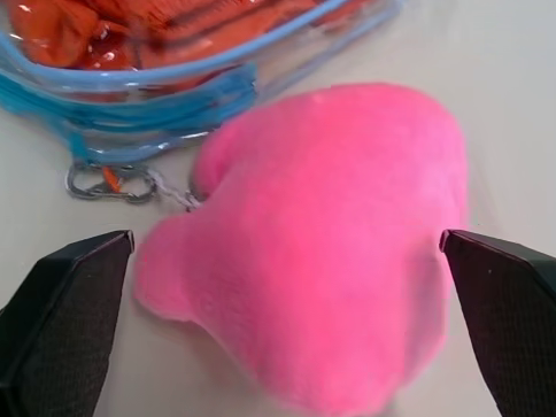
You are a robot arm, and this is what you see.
More than 0.33 meters between the camera and the small metal clasp at (112,180)?
[A] Yes
[B] No
B
More than 0.082 meters between the camera and the spot at pixel (53,48)?
[A] Yes
[B] No
A
More than 0.05 meters between the camera and the spot at pixel (408,128)?
[A] No
[B] Yes
B
More than 0.06 meters between the camera and the spot at pixel (293,117)?
[A] No
[B] Yes
B
More than 0.064 meters between the camera and the spot at pixel (317,406)?
[A] Yes
[B] No
A
More than 0.039 meters between the camera and the spot at pixel (371,270)?
[A] No
[B] Yes
B
Depth estimate for the spot at pixel (156,183), please.
[A] 0.152 meters
[B] 0.077 meters
A
